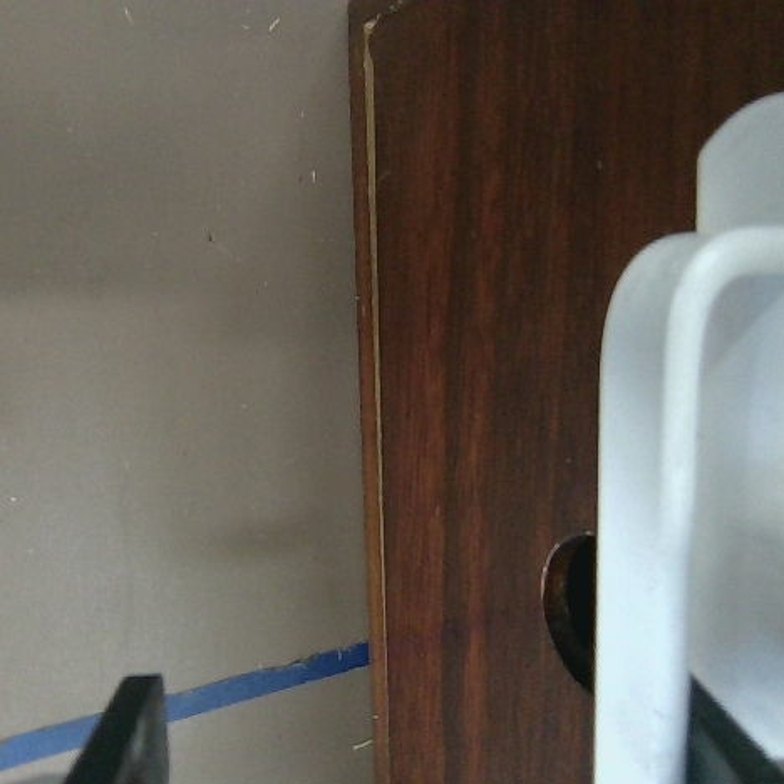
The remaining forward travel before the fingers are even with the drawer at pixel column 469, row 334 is 6 cm.
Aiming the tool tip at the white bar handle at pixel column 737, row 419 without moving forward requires 6 cm to the right and 6 cm up.
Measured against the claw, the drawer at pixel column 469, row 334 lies right.
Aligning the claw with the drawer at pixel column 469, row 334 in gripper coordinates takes 2 cm to the right and 7 cm up.
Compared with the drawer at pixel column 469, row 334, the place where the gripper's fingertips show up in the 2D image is lower.
